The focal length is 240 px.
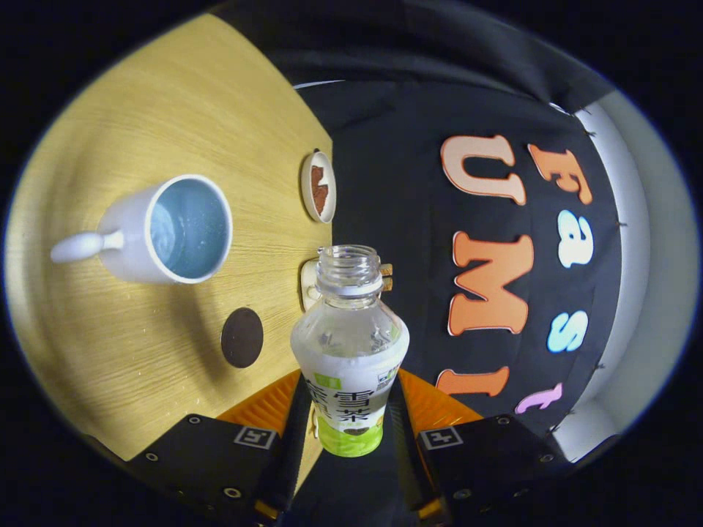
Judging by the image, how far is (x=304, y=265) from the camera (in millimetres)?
525

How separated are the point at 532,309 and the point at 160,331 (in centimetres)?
98.0

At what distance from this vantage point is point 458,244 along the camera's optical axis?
2.341 feet

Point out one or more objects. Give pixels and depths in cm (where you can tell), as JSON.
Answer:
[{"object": "dark round coaster", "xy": [242, 337], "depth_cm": 30.6}, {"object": "tabletop", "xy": [118, 351]}, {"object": "cup", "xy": [170, 228]}]

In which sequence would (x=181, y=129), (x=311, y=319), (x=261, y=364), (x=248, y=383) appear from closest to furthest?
(x=311, y=319)
(x=181, y=129)
(x=248, y=383)
(x=261, y=364)

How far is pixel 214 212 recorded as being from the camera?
0.160 m

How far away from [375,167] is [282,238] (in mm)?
511

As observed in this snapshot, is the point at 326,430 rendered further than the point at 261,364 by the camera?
No

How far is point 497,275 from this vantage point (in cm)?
68.7

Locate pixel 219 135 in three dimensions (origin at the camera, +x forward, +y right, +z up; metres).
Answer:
(0.273, -0.199, 0.225)

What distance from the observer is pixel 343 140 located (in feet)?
2.696

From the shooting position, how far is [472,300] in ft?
2.297

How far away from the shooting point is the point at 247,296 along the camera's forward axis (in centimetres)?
34.1

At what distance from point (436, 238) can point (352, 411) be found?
2.319ft

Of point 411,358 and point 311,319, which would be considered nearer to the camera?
point 311,319

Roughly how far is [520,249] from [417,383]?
0.789 meters

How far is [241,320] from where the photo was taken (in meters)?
0.313

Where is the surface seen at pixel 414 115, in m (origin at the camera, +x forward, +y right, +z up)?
(0.776, 0.256, 0.698)
